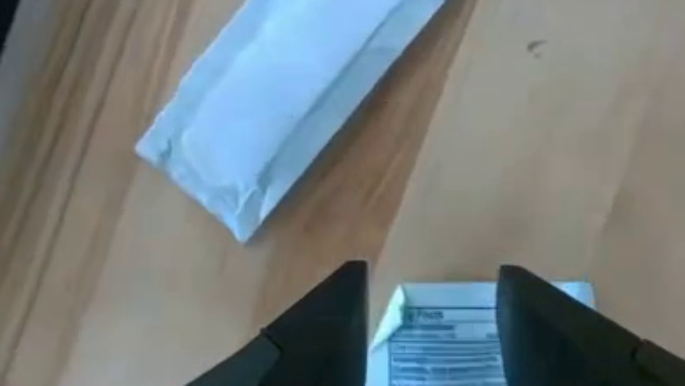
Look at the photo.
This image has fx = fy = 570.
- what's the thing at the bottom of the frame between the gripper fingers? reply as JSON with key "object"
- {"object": "white packet with printed text"}
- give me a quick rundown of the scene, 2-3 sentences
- Two pale packets lie on a light wooden surface with visible grain. One is plain and set diagonally near the top, the other has printed text and sits at the bottom edge. The two black gripper fingers reach in from below, around the printed one.
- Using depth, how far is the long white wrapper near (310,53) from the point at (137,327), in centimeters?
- Roughly 7 centimeters in a straight line.
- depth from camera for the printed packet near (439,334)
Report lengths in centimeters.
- That's 12 centimeters.
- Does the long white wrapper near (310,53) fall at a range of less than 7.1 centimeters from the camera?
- no
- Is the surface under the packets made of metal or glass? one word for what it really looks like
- Wood
